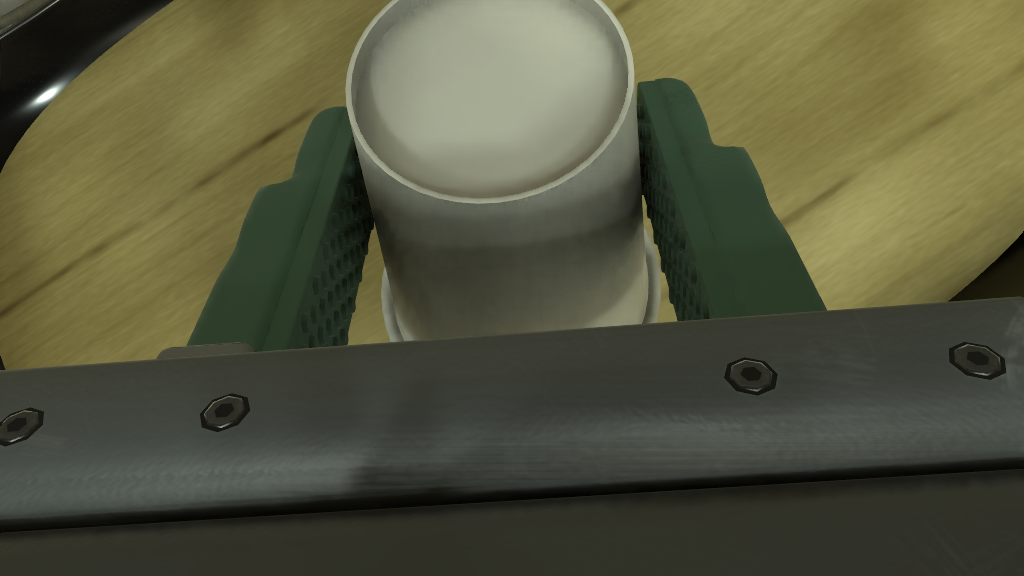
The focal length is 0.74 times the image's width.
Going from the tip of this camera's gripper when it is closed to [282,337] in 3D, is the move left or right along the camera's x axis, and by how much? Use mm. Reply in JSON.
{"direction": "left", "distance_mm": 29}

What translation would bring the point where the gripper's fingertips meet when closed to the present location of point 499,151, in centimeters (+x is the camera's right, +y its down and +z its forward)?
(0.0, 1.1, -4.2)

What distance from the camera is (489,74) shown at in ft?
0.412

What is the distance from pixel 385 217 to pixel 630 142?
0.042m

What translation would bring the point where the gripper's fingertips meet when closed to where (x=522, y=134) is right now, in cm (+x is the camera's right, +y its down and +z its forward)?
(0.3, 0.8, -4.1)

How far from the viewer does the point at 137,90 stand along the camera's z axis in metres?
0.295

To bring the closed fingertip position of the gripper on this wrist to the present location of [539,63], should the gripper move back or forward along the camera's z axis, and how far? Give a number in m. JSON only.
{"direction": "back", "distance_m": 0.035}

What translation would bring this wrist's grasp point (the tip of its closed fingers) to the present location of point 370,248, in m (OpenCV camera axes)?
(-0.047, 0.018, 0.104)

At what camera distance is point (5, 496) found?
69mm

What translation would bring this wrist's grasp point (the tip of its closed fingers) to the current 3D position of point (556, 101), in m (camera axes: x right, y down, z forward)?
(0.009, 0.002, -0.039)

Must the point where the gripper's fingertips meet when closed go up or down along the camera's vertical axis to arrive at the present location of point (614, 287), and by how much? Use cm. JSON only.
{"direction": "down", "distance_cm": 3.2}

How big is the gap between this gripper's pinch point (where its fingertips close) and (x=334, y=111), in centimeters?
3.5

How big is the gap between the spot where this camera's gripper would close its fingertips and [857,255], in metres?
0.136

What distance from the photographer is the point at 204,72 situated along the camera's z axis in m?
0.292

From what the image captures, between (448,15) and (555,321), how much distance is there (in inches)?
2.26

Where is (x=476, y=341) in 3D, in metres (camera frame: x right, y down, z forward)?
(-0.004, 0.006, 0.079)

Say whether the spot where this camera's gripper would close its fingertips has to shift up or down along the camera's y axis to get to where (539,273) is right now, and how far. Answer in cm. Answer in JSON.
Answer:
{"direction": "down", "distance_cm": 2.9}

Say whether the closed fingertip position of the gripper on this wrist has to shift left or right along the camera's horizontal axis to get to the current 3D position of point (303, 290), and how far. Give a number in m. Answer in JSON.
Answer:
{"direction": "left", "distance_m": 0.028}

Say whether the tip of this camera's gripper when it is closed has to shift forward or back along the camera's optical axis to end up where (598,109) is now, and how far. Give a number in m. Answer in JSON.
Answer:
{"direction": "back", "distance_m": 0.040}
